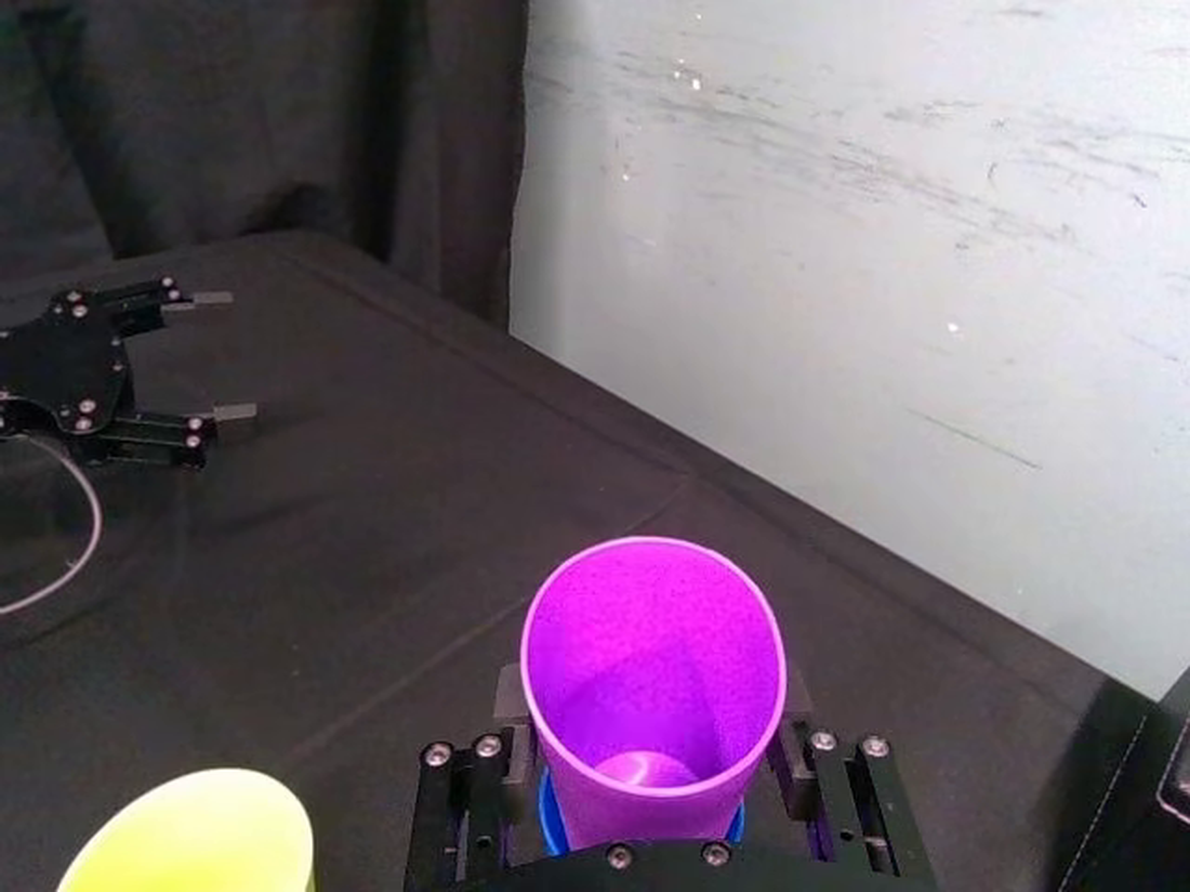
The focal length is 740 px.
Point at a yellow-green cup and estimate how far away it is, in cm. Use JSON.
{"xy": [220, 827], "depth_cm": 22.6}
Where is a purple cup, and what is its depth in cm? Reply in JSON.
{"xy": [651, 642], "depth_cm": 18.6}
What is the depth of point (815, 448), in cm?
77.7
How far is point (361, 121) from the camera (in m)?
0.772
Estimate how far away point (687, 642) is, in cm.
18.3
